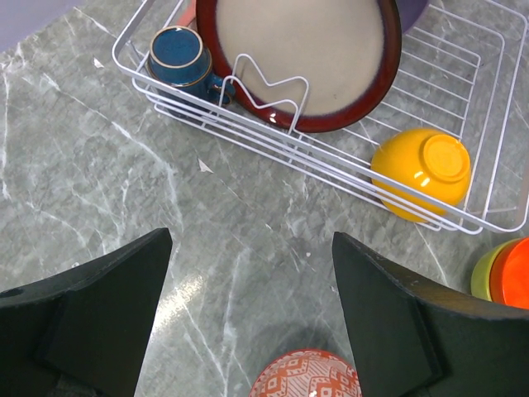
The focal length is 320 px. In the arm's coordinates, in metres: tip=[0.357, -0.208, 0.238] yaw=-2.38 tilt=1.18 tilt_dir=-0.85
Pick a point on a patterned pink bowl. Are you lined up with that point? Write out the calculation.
Patterned pink bowl: at (311, 372)
Where the gripper would land if lowered straight down: (241, 275)
Error right in the image ~ 0.063 m
Error up in the image ~ -0.089 m
Image right, in the arm's axes = (cos(yaw), sin(yaw)) = (cos(-2.38), sin(-2.38)) = (-0.724, -0.690)
Image up, in the arm's axes = (-sin(yaw), cos(yaw)) = (0.690, -0.724)
Move = error right * image right + error up * image up = 0.063 * (-0.724, -0.690) + (-0.089) * (0.690, -0.724) = (-0.107, 0.021) m
New position = tip + move = (0.357, -0.208) + (-0.107, 0.021) = (0.250, -0.187) m
Length of the move = sqrt((-0.107)**2 + 0.021**2) = 0.109 m
Lined up (within 0.02 m)? 0.109 >= 0.02, so no
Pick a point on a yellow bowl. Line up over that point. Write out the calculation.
Yellow bowl: at (425, 159)
Where the gripper would land if lowered straight down: (241, 275)
Error right in the image ~ 0.183 m
Error up in the image ~ 0.112 m
Image right, in the arm's axes = (cos(yaw), sin(yaw)) = (cos(-2.38), sin(-2.38)) = (-0.724, -0.690)
Image up, in the arm's axes = (-sin(yaw), cos(yaw)) = (0.690, -0.724)
Move = error right * image right + error up * image up = 0.183 * (-0.724, -0.690) + 0.112 * (0.690, -0.724) = (-0.055, -0.207) m
New position = tip + move = (0.357, -0.208) + (-0.055, -0.207) = (0.302, -0.415) m
Length of the move = sqrt((-0.055)**2 + (-0.207)**2) = 0.214 m
Lined up before moving (within 0.02 m)? 0.214 >= 0.02, so no
